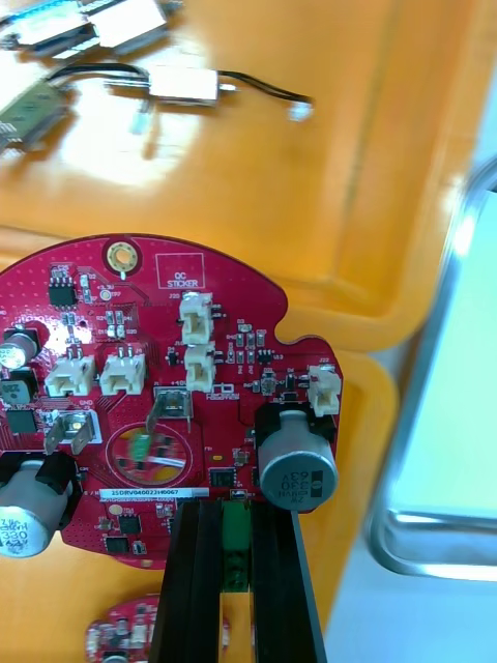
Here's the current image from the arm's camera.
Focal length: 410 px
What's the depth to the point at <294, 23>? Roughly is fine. roughly 0.20 metres
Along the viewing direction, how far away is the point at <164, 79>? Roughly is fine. roughly 0.19 metres
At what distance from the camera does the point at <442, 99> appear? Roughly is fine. roughly 0.16 metres
